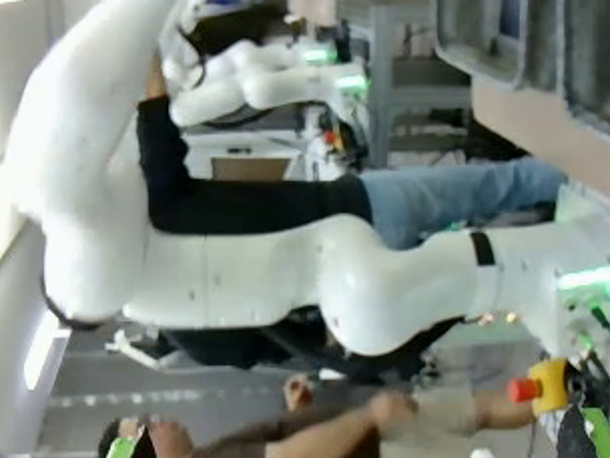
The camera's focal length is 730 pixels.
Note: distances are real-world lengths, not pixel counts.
distance from point column 322, row 244 to point column 532, row 392	42.6 cm
camera-nearest of point column 348, row 270 and point column 31, row 31	point column 348, row 270
true distance point column 31, row 31 to point column 562, row 324	473.1 cm
line length point column 568, row 328 to point column 382, row 272	27.9 cm
estimated depth of point column 562, row 324	92.4 cm
camera proximity point column 532, row 392 vs point column 382, row 272	point column 382, row 272
camera range to point column 322, row 244	86.9 cm
camera-to-point column 568, row 328 distance	92.3 cm
